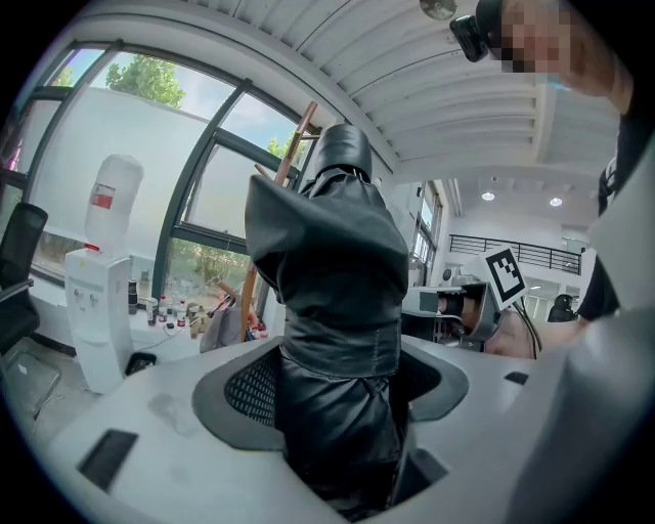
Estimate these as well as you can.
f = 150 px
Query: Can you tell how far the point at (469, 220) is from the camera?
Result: 5.5 m
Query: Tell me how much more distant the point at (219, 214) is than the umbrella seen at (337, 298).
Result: 1.1 m
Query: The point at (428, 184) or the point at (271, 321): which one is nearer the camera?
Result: the point at (271, 321)
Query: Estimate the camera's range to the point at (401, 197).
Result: 2.4 m
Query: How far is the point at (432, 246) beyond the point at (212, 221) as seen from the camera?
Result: 4.2 m
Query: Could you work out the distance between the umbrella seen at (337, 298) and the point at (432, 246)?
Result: 6.5 m
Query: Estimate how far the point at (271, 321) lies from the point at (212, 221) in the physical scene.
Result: 1.0 m
